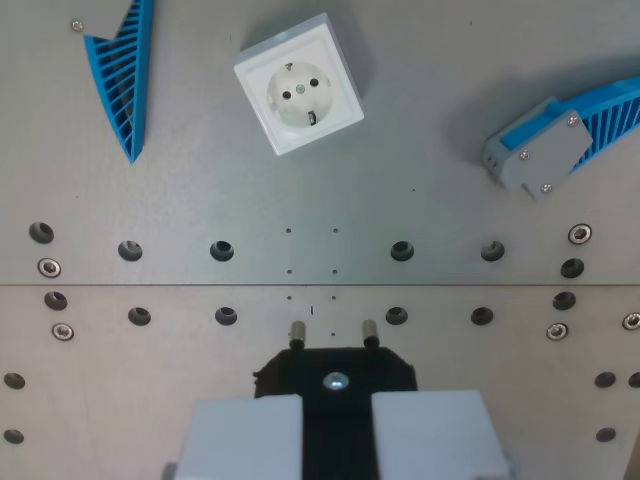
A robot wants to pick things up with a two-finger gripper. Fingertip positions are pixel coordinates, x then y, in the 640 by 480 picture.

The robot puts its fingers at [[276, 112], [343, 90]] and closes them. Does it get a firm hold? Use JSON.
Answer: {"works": false, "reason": "too_narrow"}

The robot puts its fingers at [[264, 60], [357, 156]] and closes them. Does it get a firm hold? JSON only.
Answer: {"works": false, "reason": "finger_hits_object"}

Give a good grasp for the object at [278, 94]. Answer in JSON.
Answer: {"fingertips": [[243, 109], [360, 55]]}

